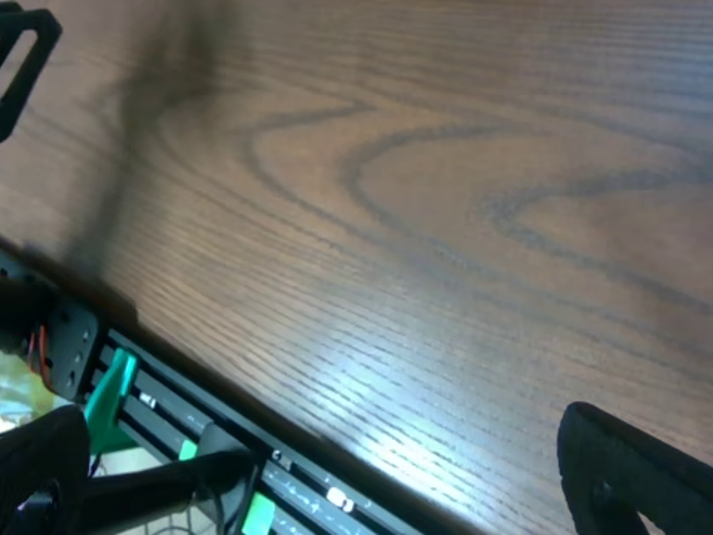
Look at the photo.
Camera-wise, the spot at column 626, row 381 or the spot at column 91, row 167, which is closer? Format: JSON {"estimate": "spot at column 626, row 381"}
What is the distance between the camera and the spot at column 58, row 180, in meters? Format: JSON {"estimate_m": 0.454}
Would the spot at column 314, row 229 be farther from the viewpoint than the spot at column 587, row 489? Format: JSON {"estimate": true}
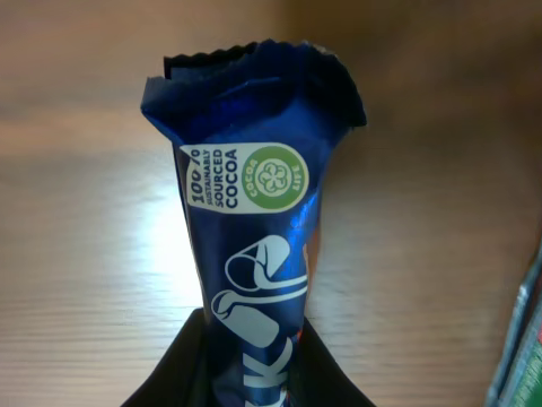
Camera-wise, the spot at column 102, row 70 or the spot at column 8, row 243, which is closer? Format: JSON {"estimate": "spot at column 102, row 70"}
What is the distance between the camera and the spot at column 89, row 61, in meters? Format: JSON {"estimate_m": 0.103}
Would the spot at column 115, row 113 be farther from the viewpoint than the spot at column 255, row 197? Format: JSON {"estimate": true}
